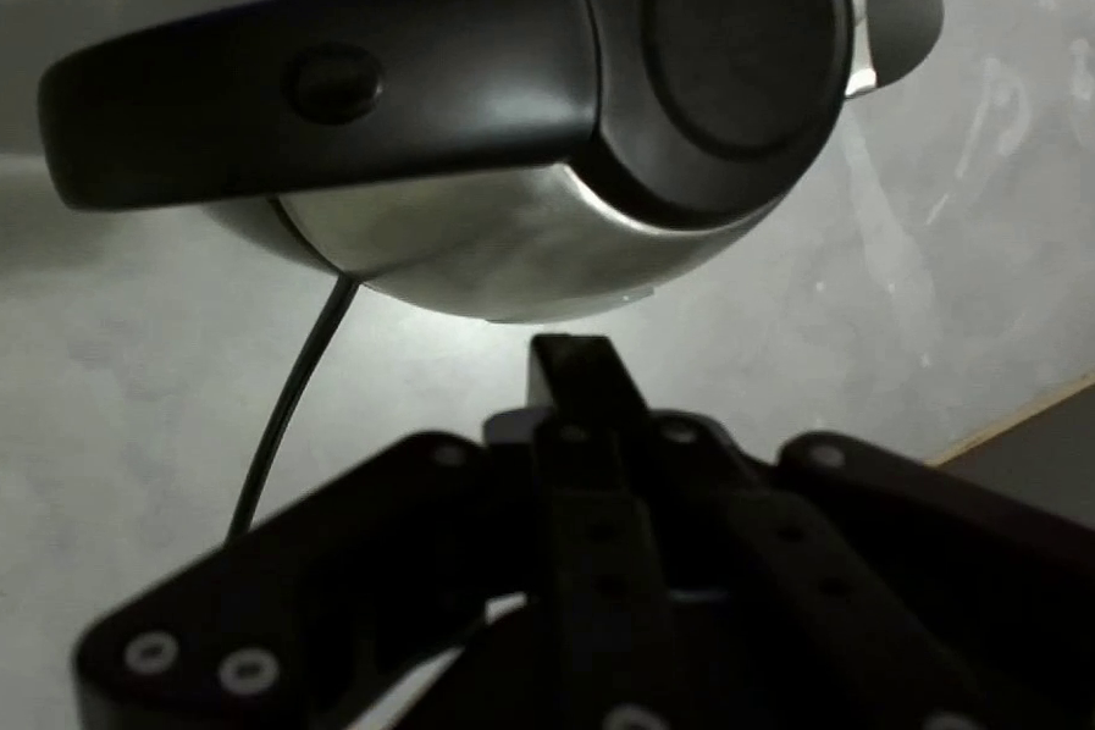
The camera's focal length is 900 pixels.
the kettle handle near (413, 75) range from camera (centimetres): 16.8
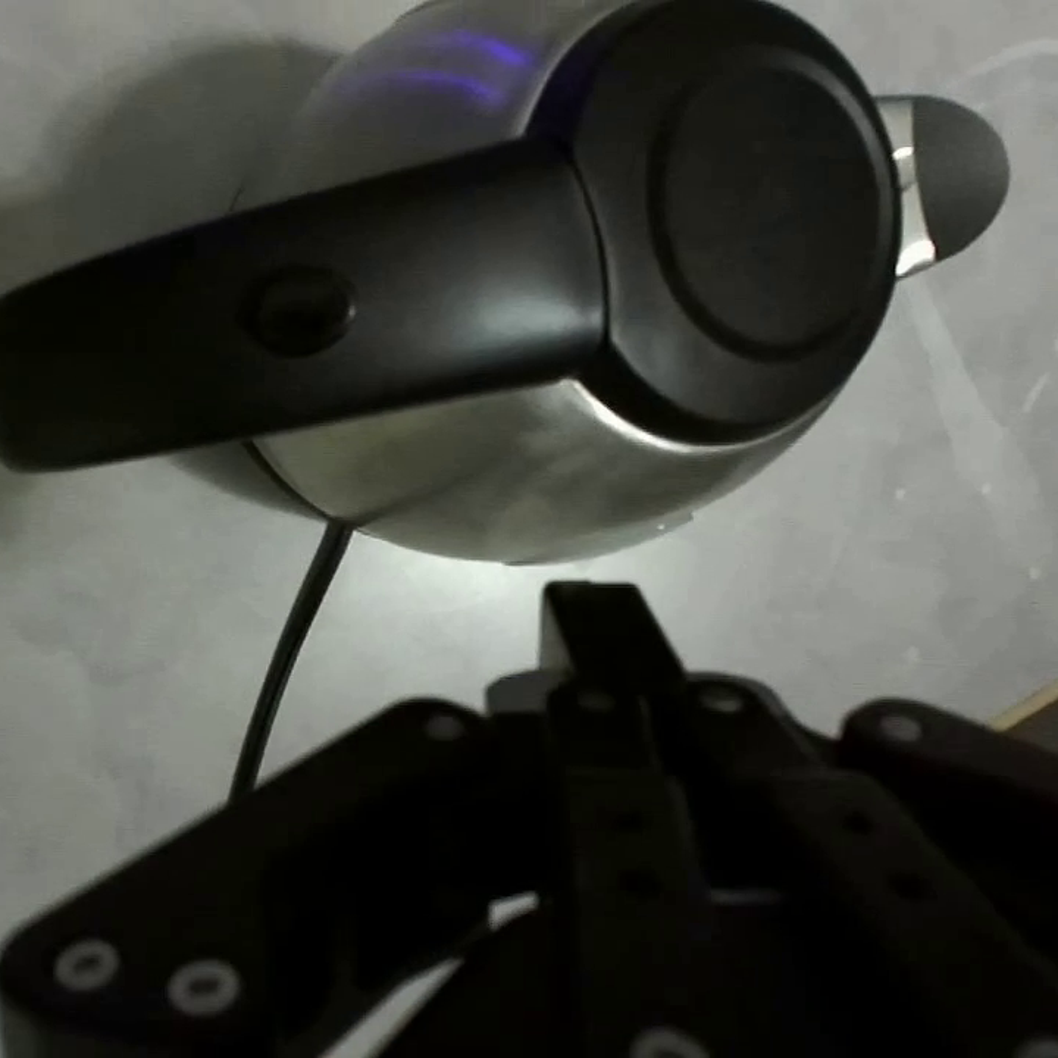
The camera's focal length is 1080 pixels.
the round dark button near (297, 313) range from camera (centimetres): 17.5
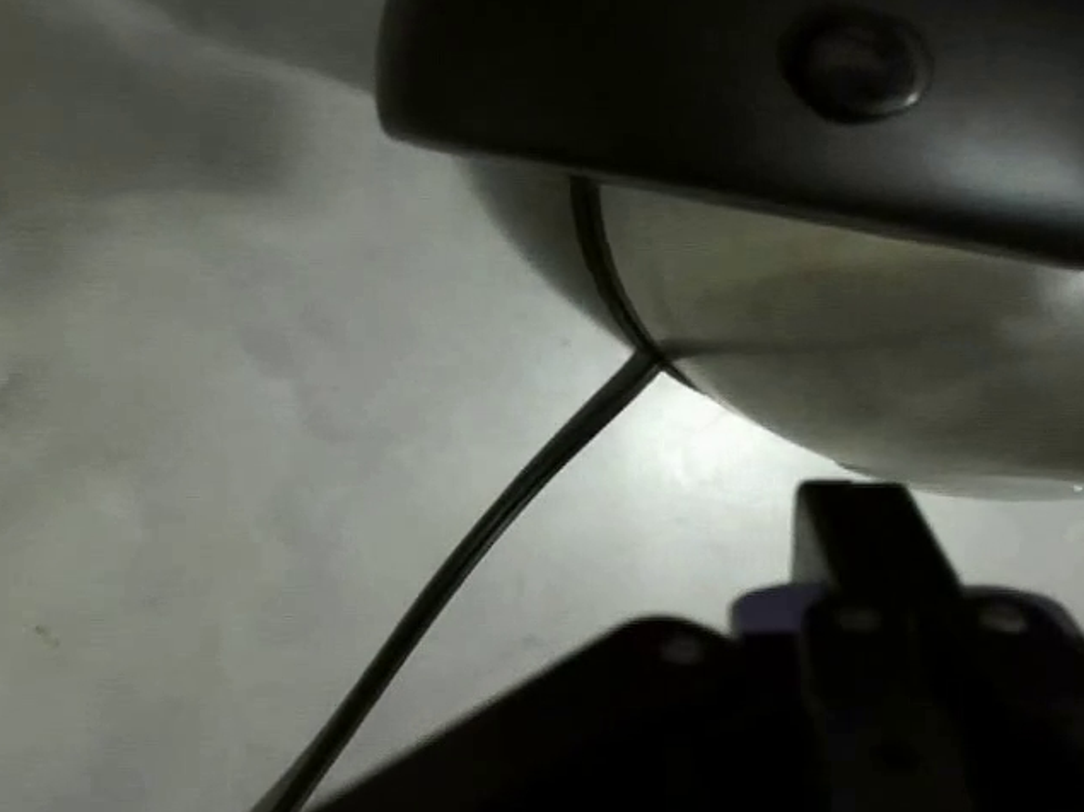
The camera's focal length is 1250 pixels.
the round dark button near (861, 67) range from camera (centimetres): 16.3
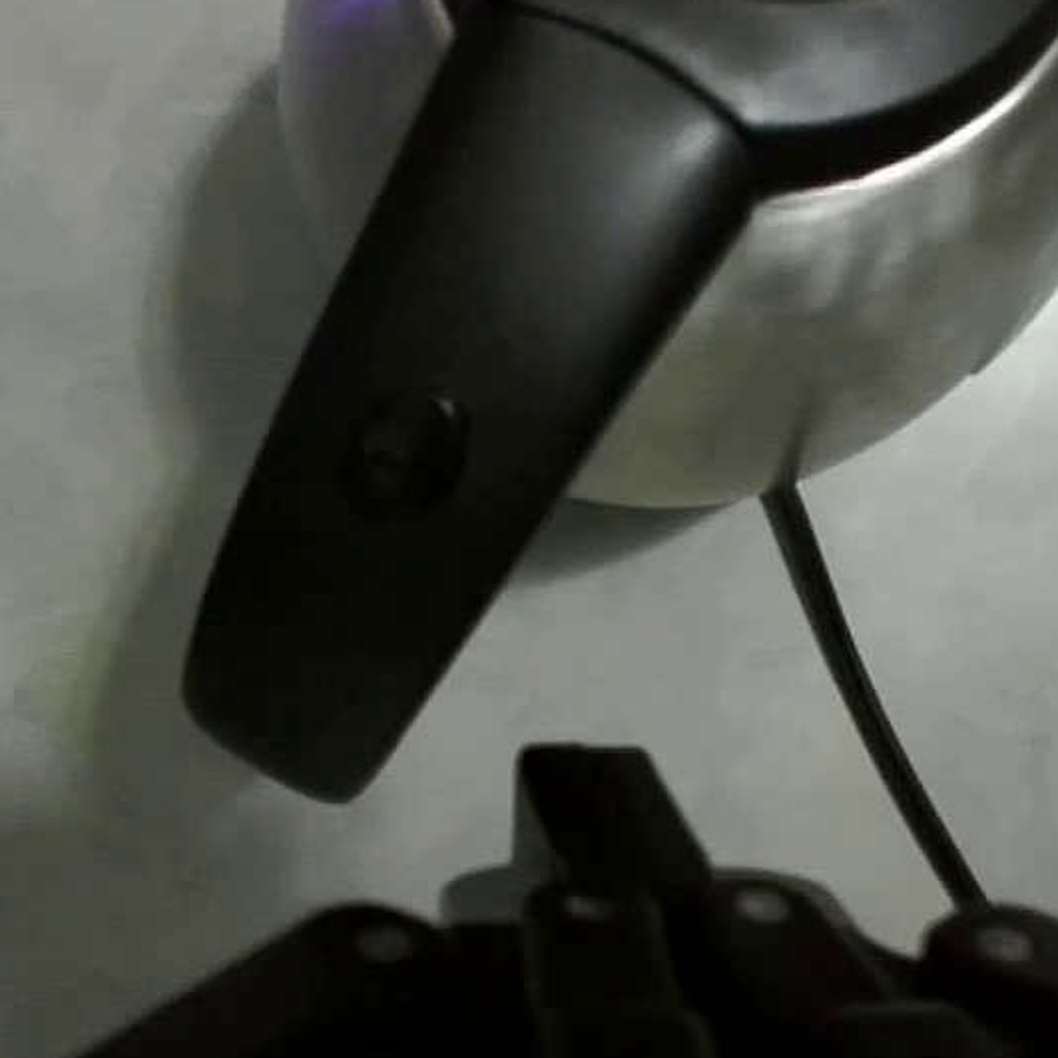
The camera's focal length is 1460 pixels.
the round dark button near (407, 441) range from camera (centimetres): 18.0
